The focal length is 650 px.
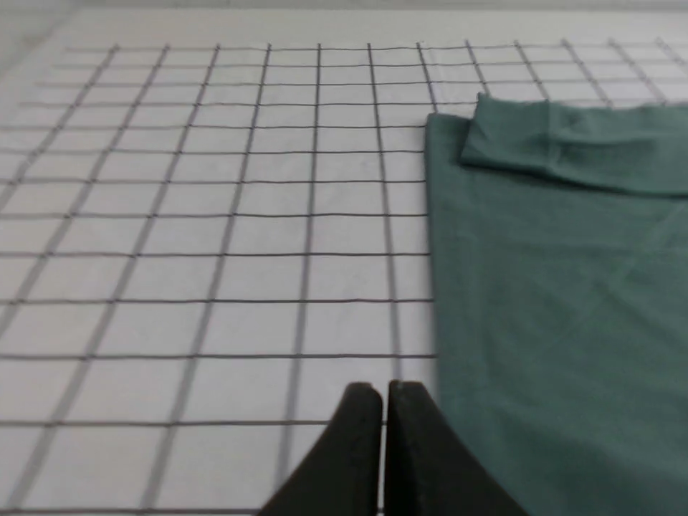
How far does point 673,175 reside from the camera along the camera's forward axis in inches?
17.33

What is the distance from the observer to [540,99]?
0.551 m

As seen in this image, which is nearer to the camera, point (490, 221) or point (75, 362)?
point (75, 362)

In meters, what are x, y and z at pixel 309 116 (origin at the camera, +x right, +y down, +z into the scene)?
(-0.026, -0.111, 0.509)

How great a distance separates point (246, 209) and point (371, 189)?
0.084 meters

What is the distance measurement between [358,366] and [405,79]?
33.6 centimetres

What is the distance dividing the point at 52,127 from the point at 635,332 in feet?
1.364

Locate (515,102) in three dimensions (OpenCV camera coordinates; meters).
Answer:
(0.134, -0.122, 0.502)

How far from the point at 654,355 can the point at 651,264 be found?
7.6 centimetres

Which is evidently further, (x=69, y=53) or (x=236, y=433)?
(x=69, y=53)

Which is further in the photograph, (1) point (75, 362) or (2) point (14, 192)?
(2) point (14, 192)

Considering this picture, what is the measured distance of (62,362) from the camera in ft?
0.985

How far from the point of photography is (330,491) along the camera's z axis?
3.10 inches

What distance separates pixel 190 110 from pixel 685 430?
0.402 meters

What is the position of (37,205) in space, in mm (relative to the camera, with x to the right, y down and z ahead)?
(-185, -32, 402)

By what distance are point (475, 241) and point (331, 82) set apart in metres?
0.240

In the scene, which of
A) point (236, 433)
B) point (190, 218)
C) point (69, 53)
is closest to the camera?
point (236, 433)

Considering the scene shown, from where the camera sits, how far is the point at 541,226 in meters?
0.403

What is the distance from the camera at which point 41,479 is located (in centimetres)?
25.2

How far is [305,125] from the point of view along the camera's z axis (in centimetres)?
49.6

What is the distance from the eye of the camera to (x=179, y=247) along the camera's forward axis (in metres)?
0.373

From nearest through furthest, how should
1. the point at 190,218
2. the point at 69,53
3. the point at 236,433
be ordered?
the point at 236,433
the point at 190,218
the point at 69,53

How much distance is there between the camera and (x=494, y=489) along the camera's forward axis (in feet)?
0.261
